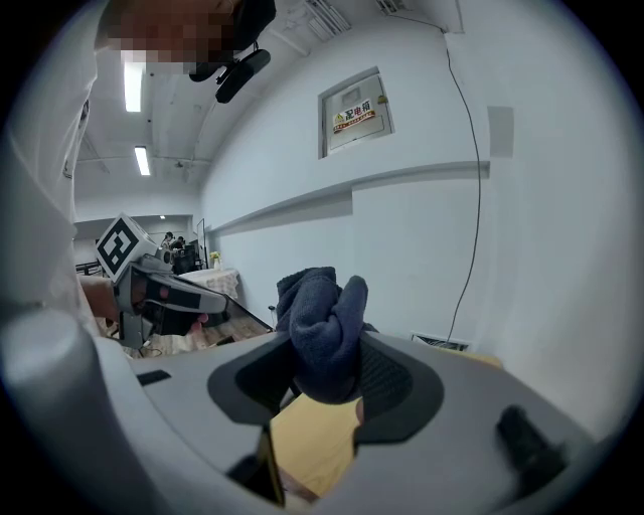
[request] What distance separates the point at x=190, y=224 from the cloth at x=324, y=337?
a: 5.58 m
b: 2.55 m
[reply] a
[request] What distance separates the point at x=202, y=140 from the point at x=207, y=276?
a: 2.66 m
b: 5.34 m
c: 1.32 m
[reply] a
[request] What distance separates the point at x=429, y=210 from the point at x=248, y=174?
a: 1.78 m
b: 1.24 m
[reply] a
[request] What distance separates the point at x=432, y=164 from the point at x=276, y=291?
a: 2.90 m
b: 1.65 m
[reply] b
